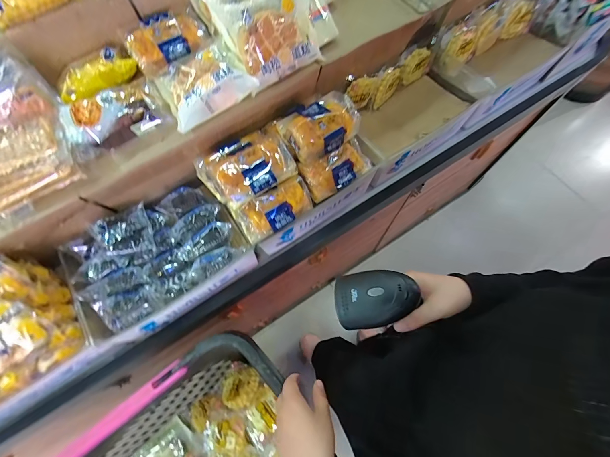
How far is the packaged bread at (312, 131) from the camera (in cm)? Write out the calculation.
Edges: (286, 144), (356, 110)
Actual span ≈ 14.1 cm
Apparent span = √((356 - 286)² + (144 - 110)²) = 78 px
Focal length ≈ 290 px
Depth = focal length · actual span / apparent span = 290 · 14.1 / 78 = 52.4 cm
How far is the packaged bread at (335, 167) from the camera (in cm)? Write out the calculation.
Edges: (309, 190), (369, 160)
Actual span ≈ 12.5 cm
Apparent span = √((369 - 309)² + (190 - 160)²) = 67 px
Depth = focal length · actual span / apparent span = 290 · 12.5 / 67 = 54.1 cm
